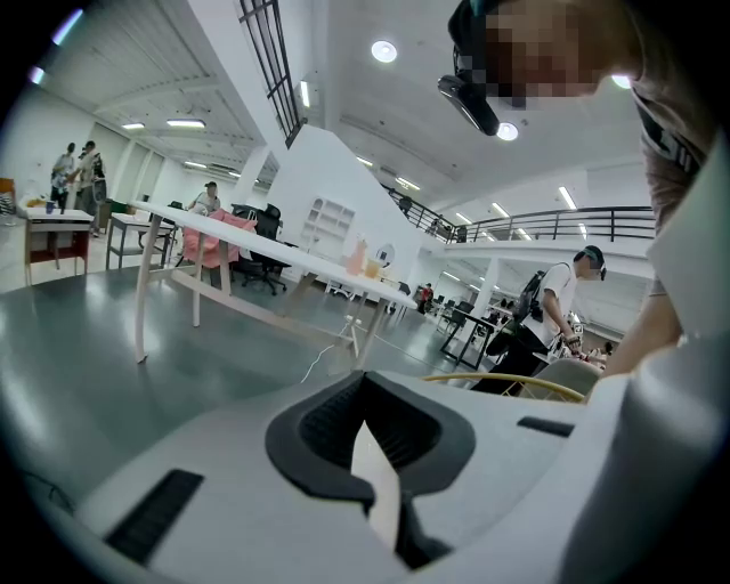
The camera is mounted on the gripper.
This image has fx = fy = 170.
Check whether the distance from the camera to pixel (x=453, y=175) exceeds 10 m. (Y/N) N
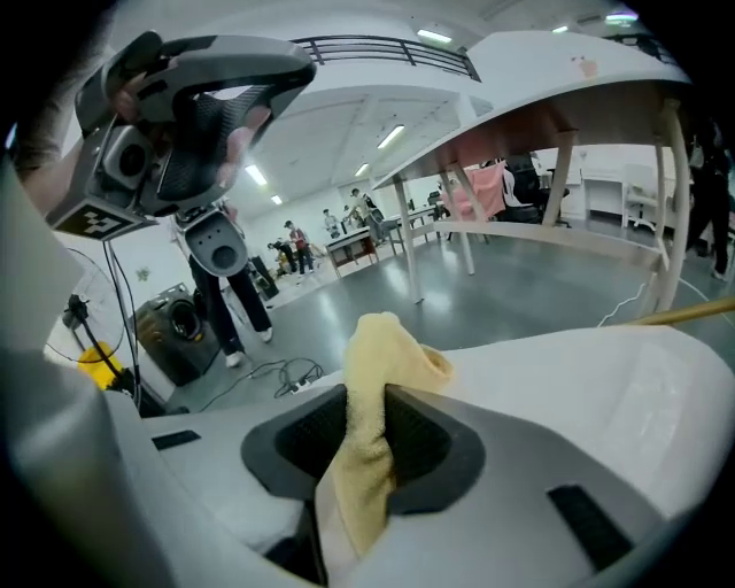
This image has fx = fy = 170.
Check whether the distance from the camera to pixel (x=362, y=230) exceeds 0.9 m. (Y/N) Y
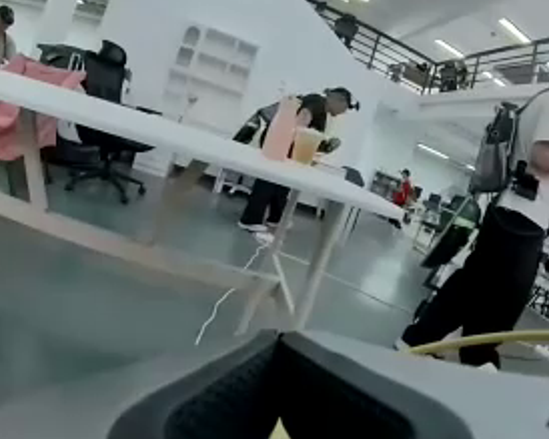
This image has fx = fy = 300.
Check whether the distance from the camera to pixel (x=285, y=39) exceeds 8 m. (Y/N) N
